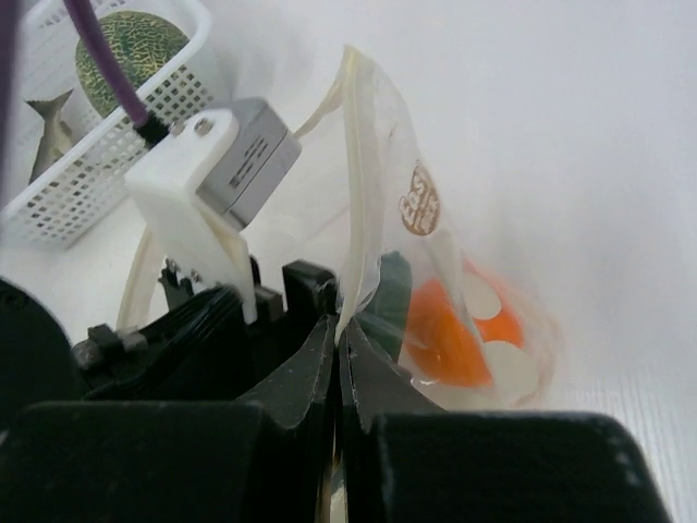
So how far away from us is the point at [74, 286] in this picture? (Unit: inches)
The camera is 18.8 inches from the point at [74, 286].

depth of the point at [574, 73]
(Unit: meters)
Maybe 0.366 meters.

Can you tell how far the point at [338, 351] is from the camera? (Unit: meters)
Estimated at 0.111 meters.

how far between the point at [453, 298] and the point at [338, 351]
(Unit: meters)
They're about 0.215 meters apart.

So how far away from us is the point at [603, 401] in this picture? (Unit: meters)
That's 0.281 meters.

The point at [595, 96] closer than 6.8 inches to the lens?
no

